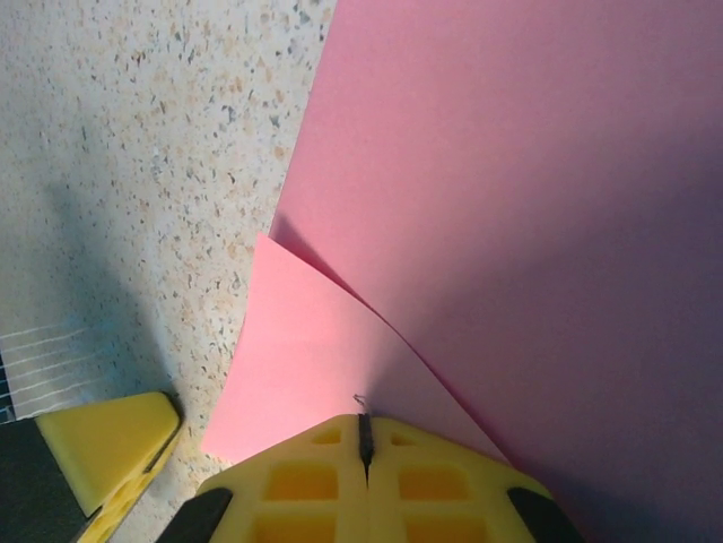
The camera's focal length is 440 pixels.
- If I'm looking through this camera, how far away is the point at [375, 339]? [meters]
- approximately 0.088 metres
- Work out how far the point at [262, 151] is from the camera's viewpoint. [meters]
- approximately 0.101 metres
- Camera distance of the point at [88, 479]? [meters]
- approximately 0.133 metres
- need distance the point at [308, 324] to the point at [402, 475]
[meters]
- approximately 0.041 metres
- Tell me if the point at [618, 298] is nearer to the camera than 0.02 metres. (Y/N)
- N
- Work out whether the point at [402, 475] or the point at [308, 324] is the more distant one.
- the point at [308, 324]
- depth of the point at [388, 347]
[meters]
- approximately 0.086 metres
- I want to know how far the point at [88, 479] is from the point at [262, 151]. [meters]
- approximately 0.113 metres
